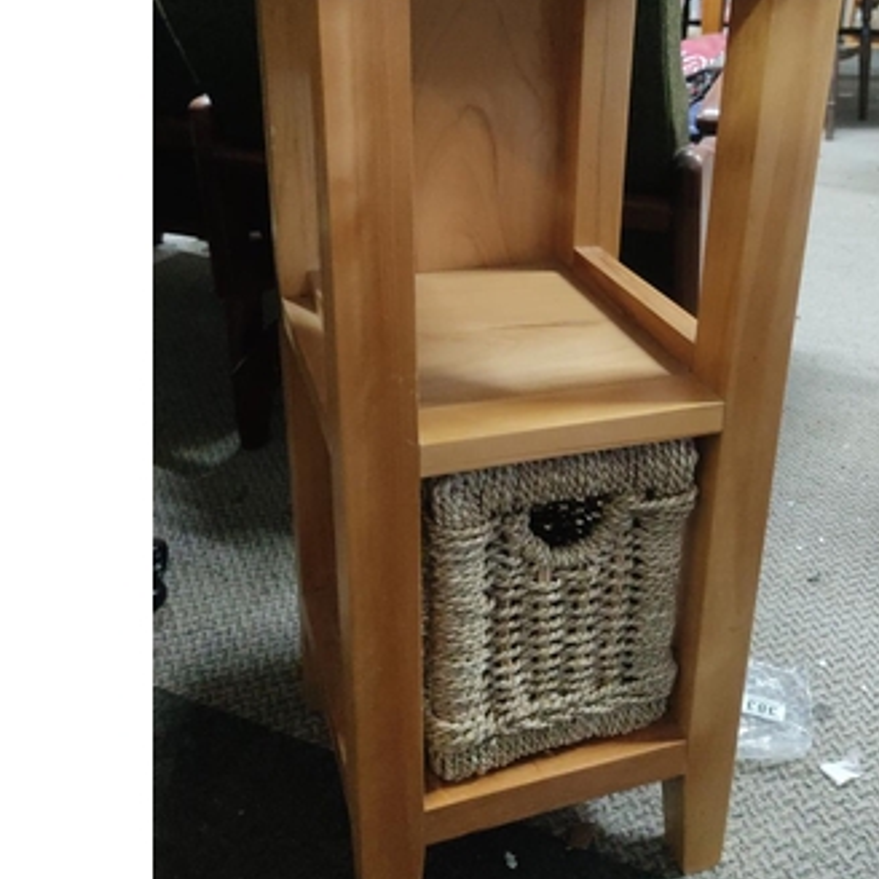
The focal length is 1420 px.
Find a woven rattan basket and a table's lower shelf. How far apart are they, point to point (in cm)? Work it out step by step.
Woven rattan basket: pixel (550, 601), depth ≈ 98.0 cm
Table's lower shelf: pixel (531, 373), depth ≈ 99.8 cm
Offset across the image ≈ 15.8 cm
Depth offset = 99.8 − 98.0 = 1.8 cm
Distance = √(offset across the image² + depth offset²) = √(15.8² + 1.8²) = 15.9 cm
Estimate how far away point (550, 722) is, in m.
1.015
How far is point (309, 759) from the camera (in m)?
1.189
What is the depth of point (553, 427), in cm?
91.6
